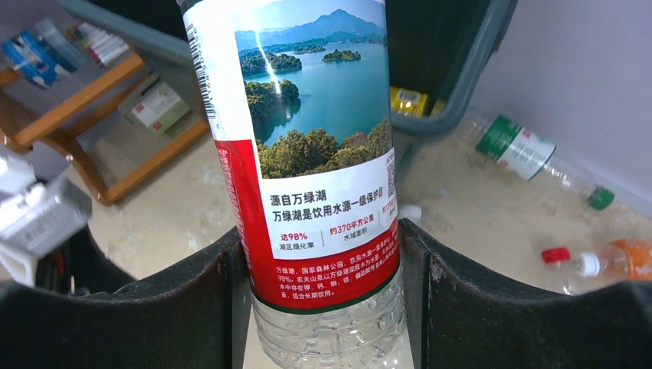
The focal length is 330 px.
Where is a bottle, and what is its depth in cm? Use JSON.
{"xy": [506, 141], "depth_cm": 48.1}
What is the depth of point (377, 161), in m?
0.10
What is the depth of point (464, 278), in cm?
8.0
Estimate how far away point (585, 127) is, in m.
0.46
